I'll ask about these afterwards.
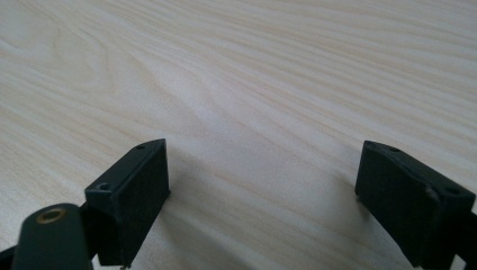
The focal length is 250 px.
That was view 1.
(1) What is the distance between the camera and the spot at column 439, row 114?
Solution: Around 121 millimetres
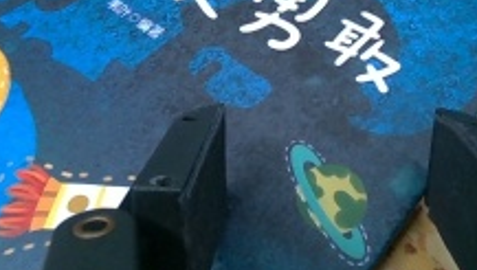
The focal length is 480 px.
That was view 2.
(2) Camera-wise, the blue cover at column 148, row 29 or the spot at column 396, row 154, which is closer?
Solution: The spot at column 396, row 154
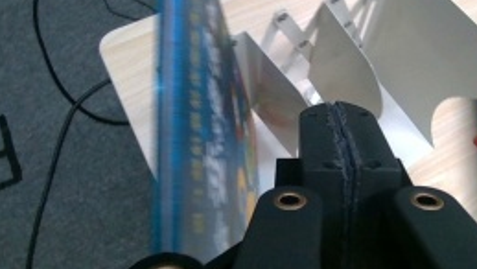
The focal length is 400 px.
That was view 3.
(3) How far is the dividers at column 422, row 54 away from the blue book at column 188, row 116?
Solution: Around 303 millimetres
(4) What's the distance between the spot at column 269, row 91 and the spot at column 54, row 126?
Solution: Around 948 millimetres
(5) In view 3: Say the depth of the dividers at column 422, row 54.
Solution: Around 357 millimetres
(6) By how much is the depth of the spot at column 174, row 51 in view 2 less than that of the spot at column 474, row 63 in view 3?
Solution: 184 millimetres
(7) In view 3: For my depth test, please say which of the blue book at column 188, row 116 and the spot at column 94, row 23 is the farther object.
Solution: The spot at column 94, row 23
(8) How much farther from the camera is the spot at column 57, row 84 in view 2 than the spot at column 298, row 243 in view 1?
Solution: 22 millimetres
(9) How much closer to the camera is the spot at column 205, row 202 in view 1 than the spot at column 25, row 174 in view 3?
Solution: 1011 millimetres
